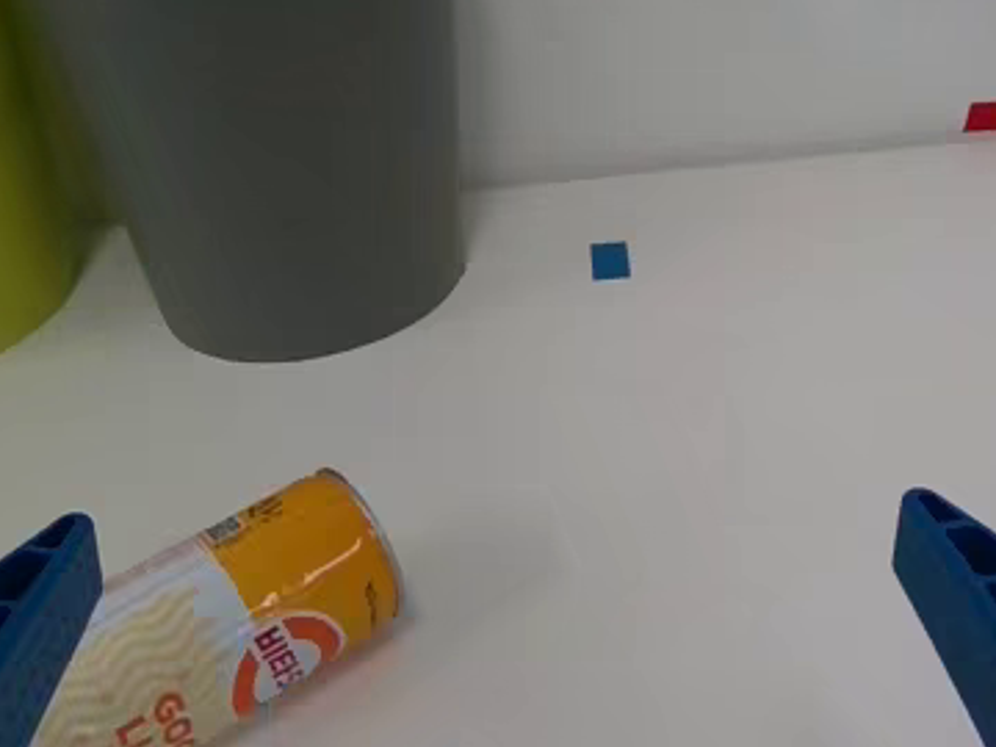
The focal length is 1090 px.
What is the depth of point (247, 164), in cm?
45.1
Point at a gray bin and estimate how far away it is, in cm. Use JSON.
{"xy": [266, 62], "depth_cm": 43.1}
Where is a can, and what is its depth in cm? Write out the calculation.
Pixel: (178, 651)
Endpoints: (112, 579), (214, 734)
Size in the image = √((214 - 112)² + (734 - 579)²) = 186 px
Real size ≈ 5.2 cm
Depth = focal length · real size / size in the image = 1090 · 5.2 / 186 = 30.5 cm
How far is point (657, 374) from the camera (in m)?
0.464
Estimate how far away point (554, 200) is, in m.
0.629
